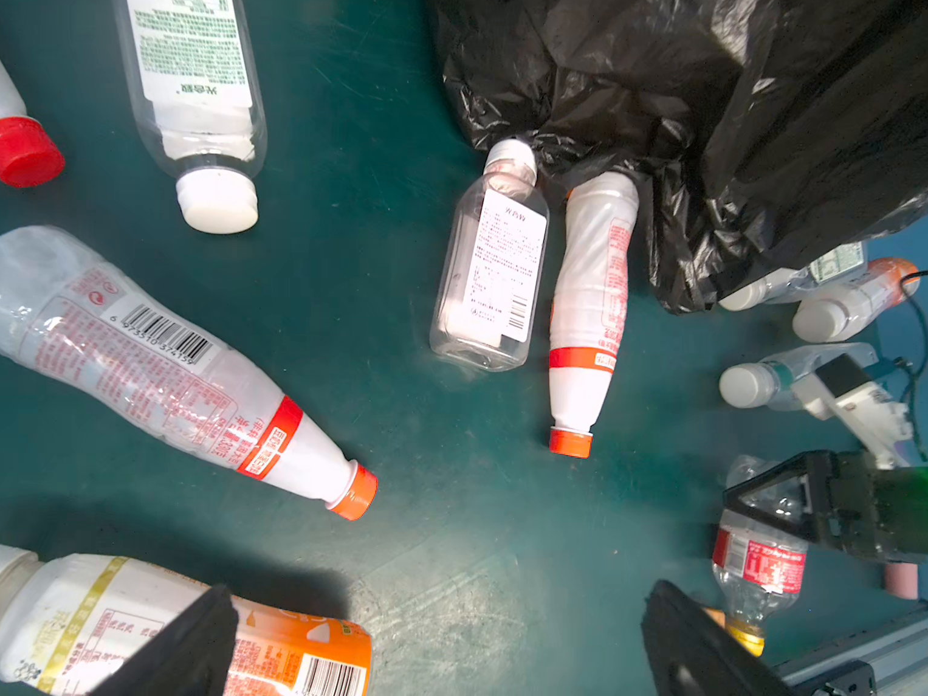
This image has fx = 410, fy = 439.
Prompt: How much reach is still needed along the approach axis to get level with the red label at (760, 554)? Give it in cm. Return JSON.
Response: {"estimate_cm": 16}

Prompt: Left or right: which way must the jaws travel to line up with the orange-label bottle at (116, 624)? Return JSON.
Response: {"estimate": "left"}

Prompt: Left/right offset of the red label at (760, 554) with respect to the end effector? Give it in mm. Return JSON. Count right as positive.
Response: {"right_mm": 262}

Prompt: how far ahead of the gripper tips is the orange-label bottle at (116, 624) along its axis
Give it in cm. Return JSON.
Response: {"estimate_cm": 5}

